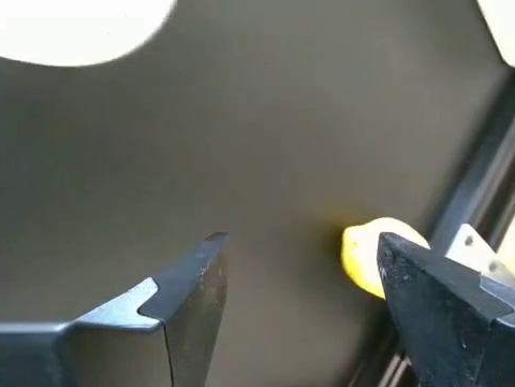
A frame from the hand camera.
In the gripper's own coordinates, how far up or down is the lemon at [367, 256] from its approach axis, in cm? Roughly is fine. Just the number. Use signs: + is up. -6
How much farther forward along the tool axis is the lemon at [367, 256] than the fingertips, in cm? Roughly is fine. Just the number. 9
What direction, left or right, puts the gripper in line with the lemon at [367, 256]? right
